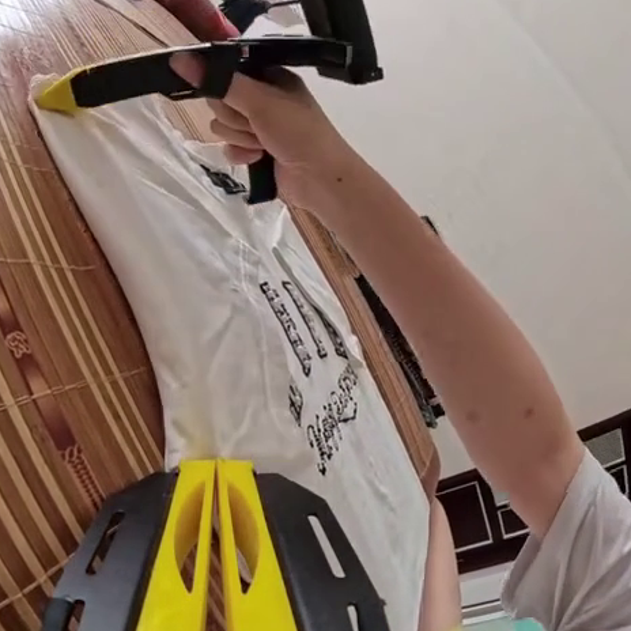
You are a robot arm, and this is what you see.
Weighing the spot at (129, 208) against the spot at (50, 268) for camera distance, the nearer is the spot at (50, 268).
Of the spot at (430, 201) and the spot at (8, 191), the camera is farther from the spot at (430, 201).
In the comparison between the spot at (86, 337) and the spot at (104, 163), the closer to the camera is the spot at (86, 337).
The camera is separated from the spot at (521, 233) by 310 cm.
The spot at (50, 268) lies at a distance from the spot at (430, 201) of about 336 cm.
